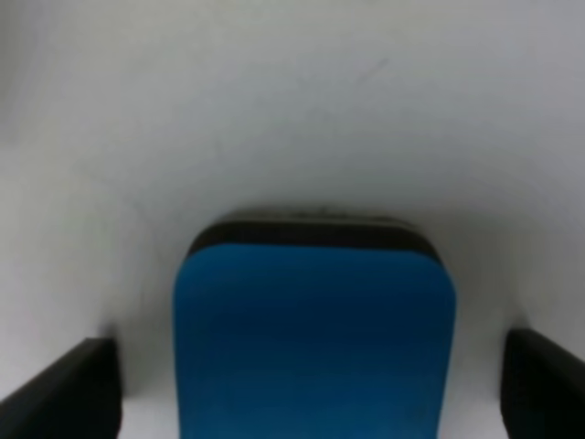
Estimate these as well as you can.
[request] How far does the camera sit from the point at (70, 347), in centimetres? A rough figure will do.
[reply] 12 centimetres
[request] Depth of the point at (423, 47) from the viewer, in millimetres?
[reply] 103 millimetres
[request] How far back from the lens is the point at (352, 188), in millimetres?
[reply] 111 millimetres
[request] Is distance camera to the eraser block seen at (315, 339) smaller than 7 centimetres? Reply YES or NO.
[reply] NO
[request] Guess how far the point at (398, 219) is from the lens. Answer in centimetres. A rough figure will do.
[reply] 11 centimetres
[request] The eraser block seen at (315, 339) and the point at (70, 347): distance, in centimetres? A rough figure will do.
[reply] 6 centimetres
